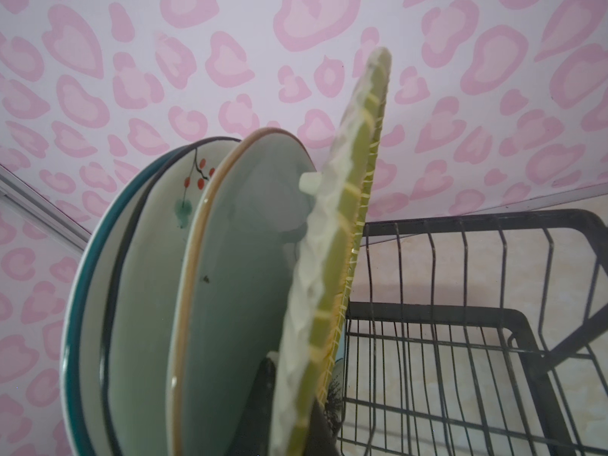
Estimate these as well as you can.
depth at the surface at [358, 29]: 0.32 m.
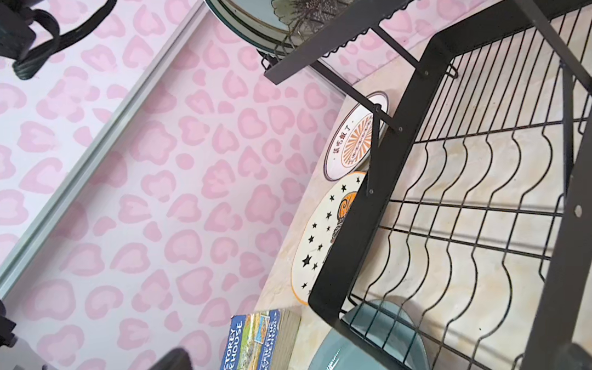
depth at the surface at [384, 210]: 0.49 m.
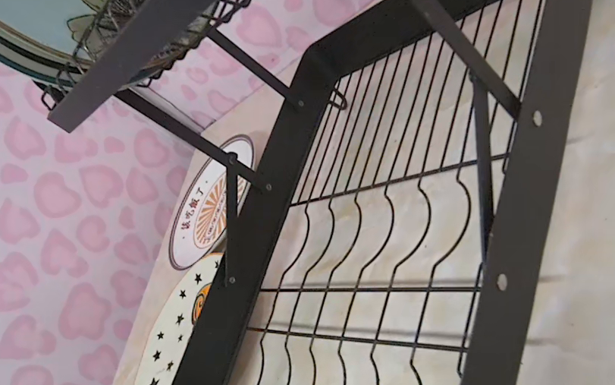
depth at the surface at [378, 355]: 0.37 m.
